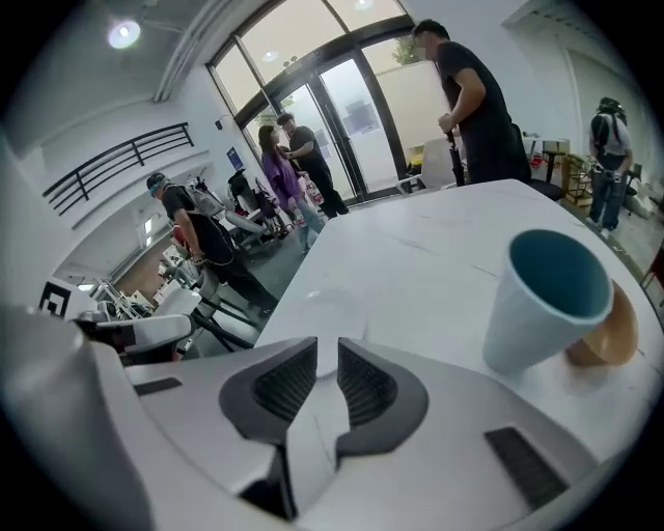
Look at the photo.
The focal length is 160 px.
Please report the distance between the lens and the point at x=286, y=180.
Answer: It's 1.48 m away.
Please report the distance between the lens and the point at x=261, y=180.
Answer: It's 2.89 m away.
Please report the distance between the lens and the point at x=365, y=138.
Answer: It's 2.06 m away.
